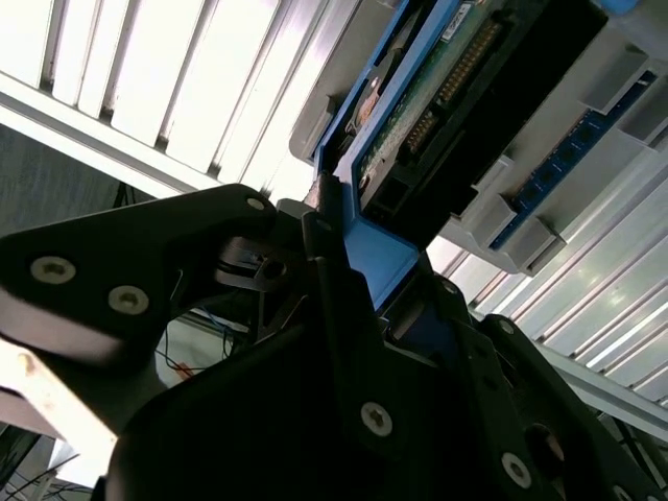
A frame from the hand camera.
i need the depth for the point at column 110, row 135
approximately 29 cm
Checking: how far is the point at column 41, row 288 from my camera right now?
approximately 6 cm
does the point at column 355, row 168 exceed 30 cm in distance from the camera
no
Depth of the point at column 117, row 308 from the viewer?
approximately 7 cm
The point at column 310, row 242 closer than 20 cm to the lens?
yes
Tell me how far into the scene the point at column 604, row 138 sits, measured from the camera.
approximately 27 cm
